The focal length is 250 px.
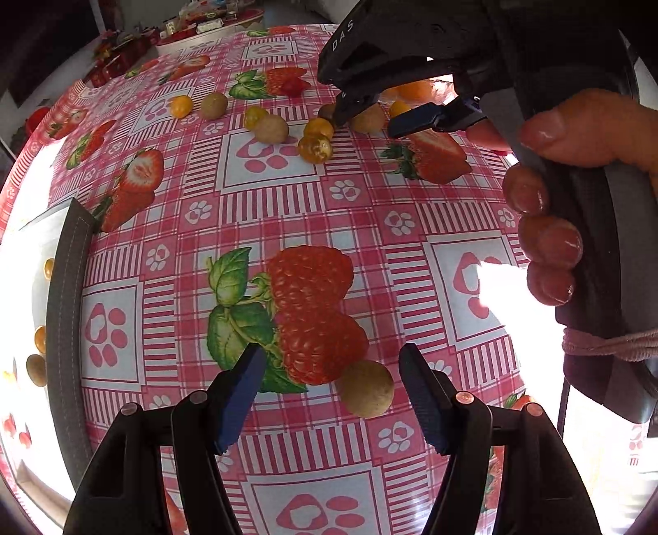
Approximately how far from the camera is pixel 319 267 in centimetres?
13.8

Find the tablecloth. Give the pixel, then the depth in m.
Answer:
(288,214), 0.148 m

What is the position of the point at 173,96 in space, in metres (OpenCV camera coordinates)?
(-0.183, -0.213, 0.191)

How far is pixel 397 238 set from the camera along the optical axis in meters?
0.147

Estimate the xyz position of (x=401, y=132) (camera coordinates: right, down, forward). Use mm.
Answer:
(51, -109, 159)

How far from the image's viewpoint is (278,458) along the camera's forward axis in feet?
0.344

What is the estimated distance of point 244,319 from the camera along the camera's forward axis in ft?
0.415

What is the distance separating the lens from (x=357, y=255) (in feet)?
0.465

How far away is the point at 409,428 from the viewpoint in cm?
11.3

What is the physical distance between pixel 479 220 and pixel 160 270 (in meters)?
0.217

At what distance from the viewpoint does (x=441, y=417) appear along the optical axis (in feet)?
0.219

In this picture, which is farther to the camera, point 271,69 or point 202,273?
point 271,69

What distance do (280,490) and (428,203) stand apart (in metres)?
0.197

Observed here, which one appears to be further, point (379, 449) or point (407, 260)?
point (407, 260)

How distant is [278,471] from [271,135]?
0.675ft

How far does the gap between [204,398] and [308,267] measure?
0.087 meters

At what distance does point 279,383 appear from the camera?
118 mm
